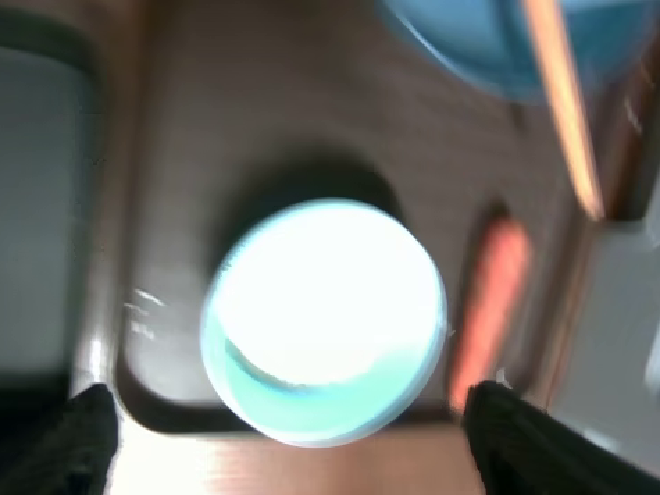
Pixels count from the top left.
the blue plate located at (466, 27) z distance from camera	25.1 centimeters
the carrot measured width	2.9 centimeters
